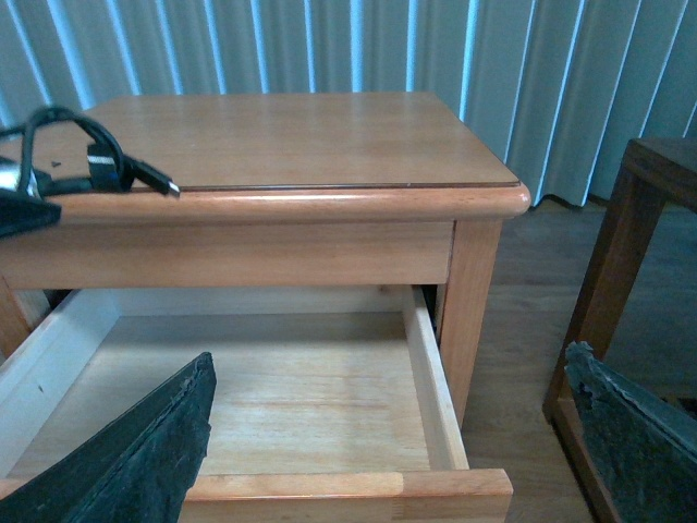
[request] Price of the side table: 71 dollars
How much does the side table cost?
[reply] 71 dollars
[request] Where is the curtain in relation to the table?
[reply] The curtain hangs behind the table.
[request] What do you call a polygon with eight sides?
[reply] A polygon with eight sides is called an octagon.
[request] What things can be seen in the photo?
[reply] Table, open drawer, curtain, dark wooden furniture, black cables, gripper fingers, floor
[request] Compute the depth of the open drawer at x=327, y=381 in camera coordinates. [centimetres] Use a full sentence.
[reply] The estimated depth of the open drawer at x=327, y=381 from the camera is 41.5 cm.
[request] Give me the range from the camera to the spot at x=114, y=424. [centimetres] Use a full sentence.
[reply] Relative to the camera, the spot at x=114, y=424 sits at a depth of 7.4 cm.
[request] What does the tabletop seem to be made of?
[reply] Wood
